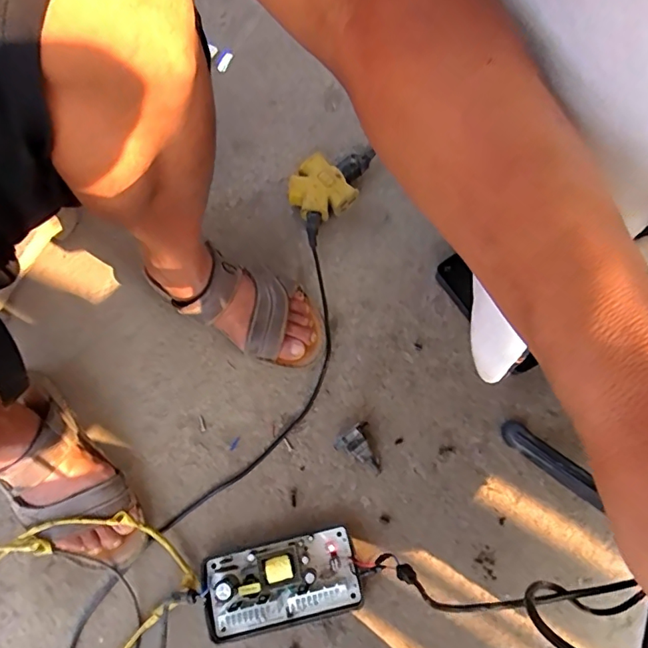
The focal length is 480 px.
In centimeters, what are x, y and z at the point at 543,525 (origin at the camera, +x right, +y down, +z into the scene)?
(25.5, 23.4, 55.8)

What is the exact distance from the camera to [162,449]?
0.598 metres

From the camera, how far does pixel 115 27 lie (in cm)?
19.7

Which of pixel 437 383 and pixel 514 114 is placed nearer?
pixel 514 114

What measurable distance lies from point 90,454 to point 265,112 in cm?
53.6

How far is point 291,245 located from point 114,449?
13.73 inches

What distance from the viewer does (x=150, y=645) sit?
545 mm

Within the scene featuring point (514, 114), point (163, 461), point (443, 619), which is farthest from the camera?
point (163, 461)

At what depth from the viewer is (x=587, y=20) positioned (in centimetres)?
18.5

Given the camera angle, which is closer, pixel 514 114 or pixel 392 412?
pixel 514 114

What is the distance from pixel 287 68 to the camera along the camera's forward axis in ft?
2.467

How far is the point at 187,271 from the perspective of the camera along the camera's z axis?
1.743 ft

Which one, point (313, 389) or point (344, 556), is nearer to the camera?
point (344, 556)

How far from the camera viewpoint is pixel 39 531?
530 mm

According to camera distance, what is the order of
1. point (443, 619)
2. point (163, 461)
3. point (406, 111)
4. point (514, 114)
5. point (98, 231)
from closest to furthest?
point (514, 114)
point (406, 111)
point (443, 619)
point (163, 461)
point (98, 231)

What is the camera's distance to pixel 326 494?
577 mm

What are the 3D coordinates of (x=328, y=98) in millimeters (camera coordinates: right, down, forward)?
(8, -342, 731)

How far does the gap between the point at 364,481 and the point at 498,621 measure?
0.677 ft

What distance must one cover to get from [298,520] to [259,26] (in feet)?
2.354

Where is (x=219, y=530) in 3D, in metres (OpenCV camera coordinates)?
(-0.124, 0.244, 0.568)

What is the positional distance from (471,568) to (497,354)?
0.295 meters

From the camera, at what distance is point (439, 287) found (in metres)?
0.647

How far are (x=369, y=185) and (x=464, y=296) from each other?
23.2 centimetres
